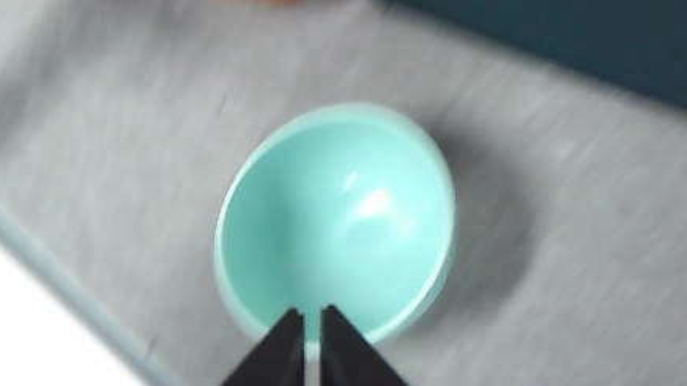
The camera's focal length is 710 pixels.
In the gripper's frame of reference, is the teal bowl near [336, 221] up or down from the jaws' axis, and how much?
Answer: 9.9 cm down
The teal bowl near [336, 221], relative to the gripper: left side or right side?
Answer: Right
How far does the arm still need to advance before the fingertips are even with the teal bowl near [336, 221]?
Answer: Approximately 24.4 cm
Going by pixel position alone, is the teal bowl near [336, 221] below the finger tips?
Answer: No
